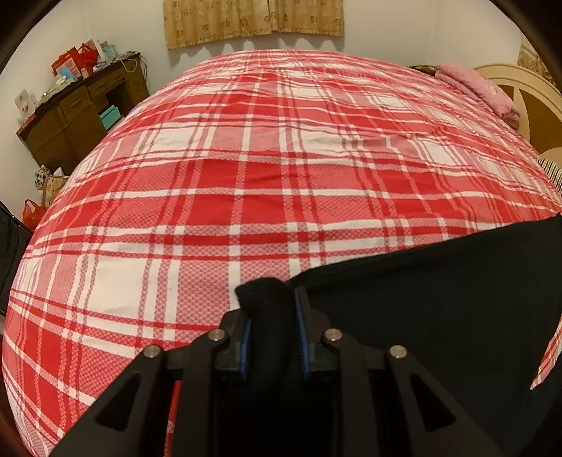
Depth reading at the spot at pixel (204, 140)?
7.6 in
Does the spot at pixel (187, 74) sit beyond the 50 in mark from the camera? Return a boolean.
false
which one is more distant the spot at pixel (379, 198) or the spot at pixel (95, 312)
the spot at pixel (379, 198)
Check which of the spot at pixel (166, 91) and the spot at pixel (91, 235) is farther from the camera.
the spot at pixel (166, 91)
